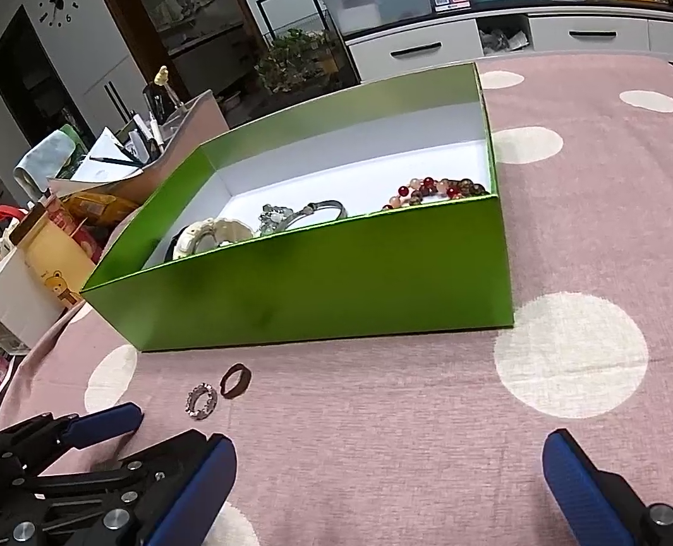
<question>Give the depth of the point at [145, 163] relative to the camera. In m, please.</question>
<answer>Its depth is about 0.518 m.</answer>
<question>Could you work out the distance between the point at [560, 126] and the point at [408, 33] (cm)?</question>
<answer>roughly 155.1 cm</answer>
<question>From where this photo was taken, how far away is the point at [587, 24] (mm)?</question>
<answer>Somewhere near 1205 mm.</answer>
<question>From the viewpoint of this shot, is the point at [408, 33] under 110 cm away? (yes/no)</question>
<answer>no</answer>
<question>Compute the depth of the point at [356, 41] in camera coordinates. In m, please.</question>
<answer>Roughly 1.580 m.</answer>
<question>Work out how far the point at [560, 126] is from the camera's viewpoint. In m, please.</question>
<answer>Depth: 0.286 m.</answer>
